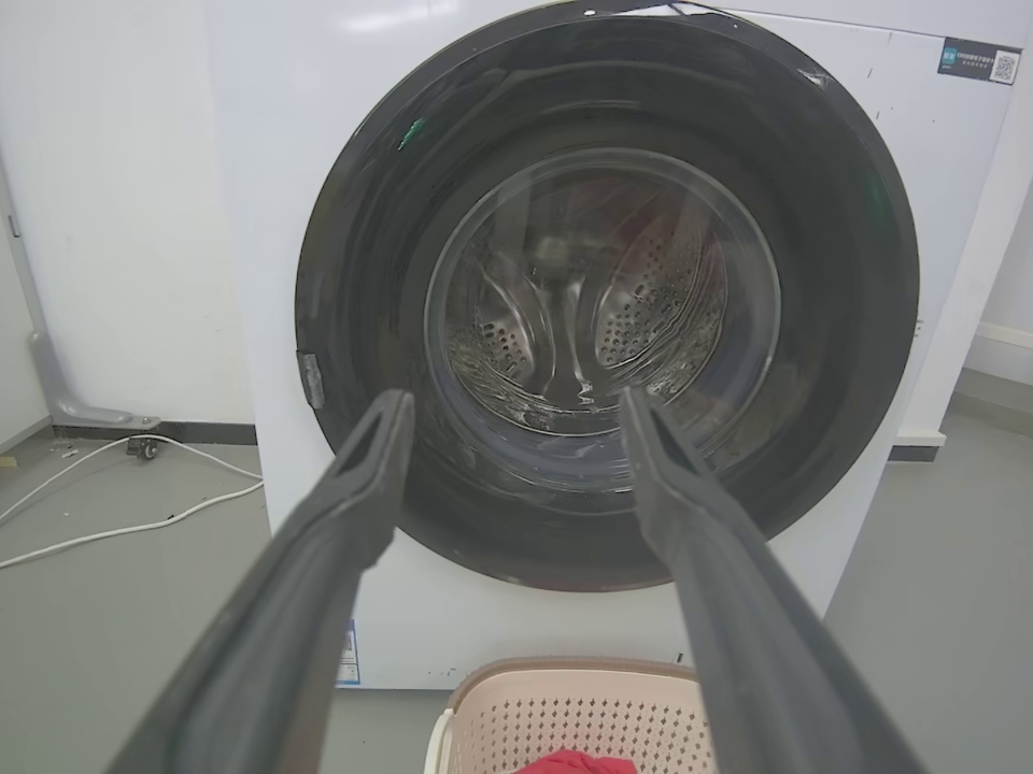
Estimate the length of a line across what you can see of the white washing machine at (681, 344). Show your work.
True size ≈ 55.4 cm
Edges: (248, 344), (917, 344)
Size in pixels = 917 - 248 = 669 px
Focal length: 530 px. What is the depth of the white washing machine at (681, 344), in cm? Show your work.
Depth = focal length × true size / size in pixels = 530 × 55.4 / 669 = 43.9 cm
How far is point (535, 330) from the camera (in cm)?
50.4
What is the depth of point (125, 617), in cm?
73.1
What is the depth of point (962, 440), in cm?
133.7
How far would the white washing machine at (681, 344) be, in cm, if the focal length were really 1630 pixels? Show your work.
Depth = focal length × true size / size in pixels = 1630 × 55.4 / 669 = 135.0 cm
